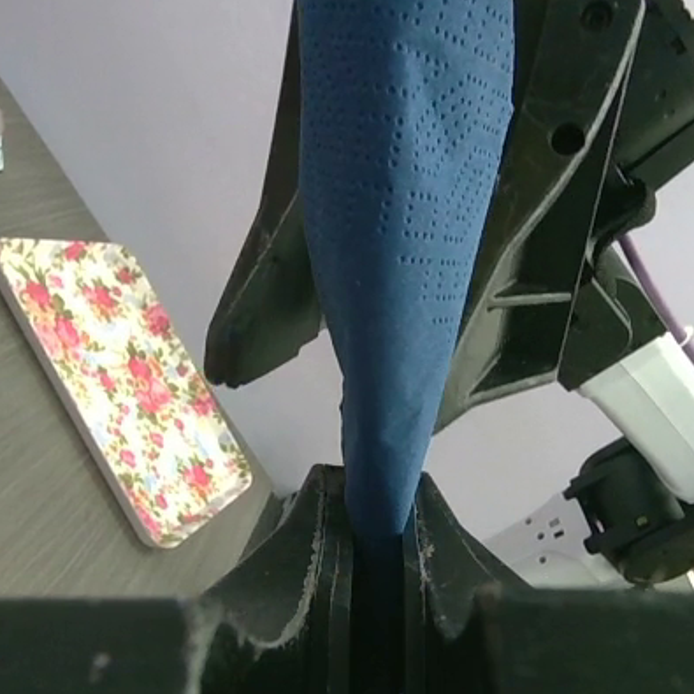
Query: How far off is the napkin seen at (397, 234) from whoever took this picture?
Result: Its depth is about 3.6 inches.
